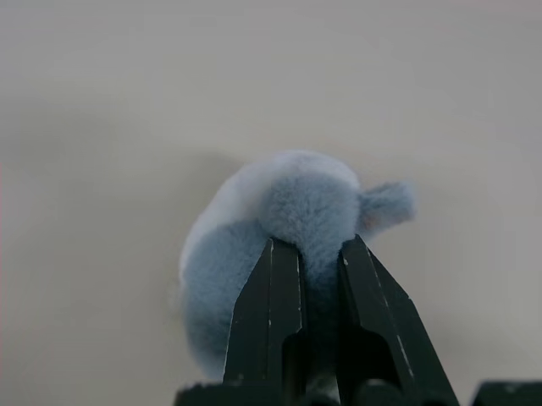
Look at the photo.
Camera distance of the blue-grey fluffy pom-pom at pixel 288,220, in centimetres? 7.9 cm
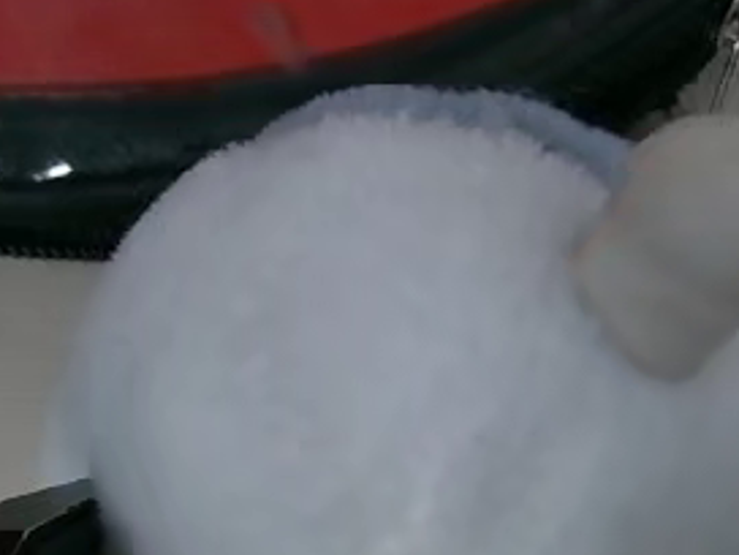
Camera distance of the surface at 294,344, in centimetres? 7.8 cm
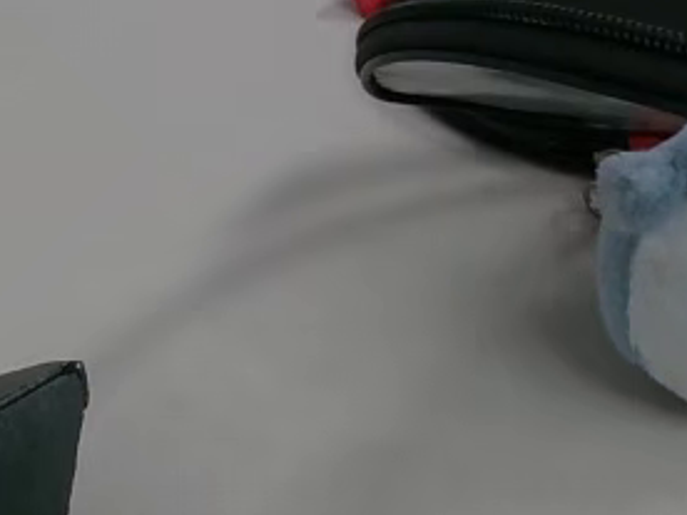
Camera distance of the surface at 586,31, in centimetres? 16.2 cm
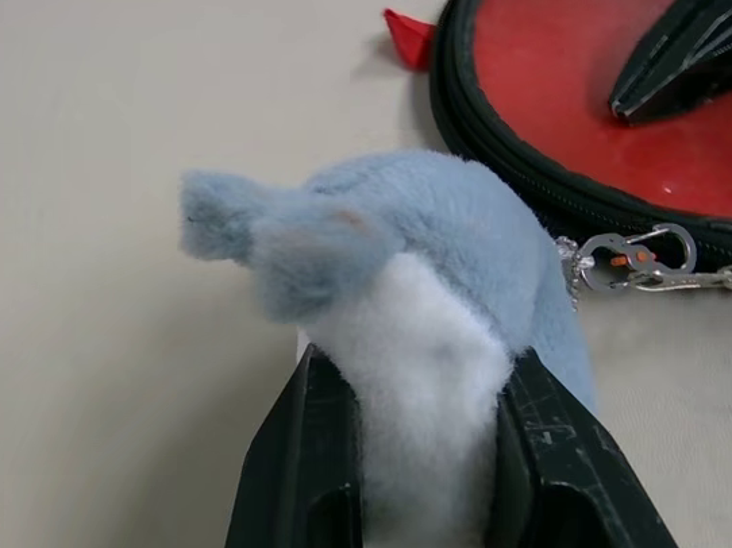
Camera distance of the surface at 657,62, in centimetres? 15.2 cm
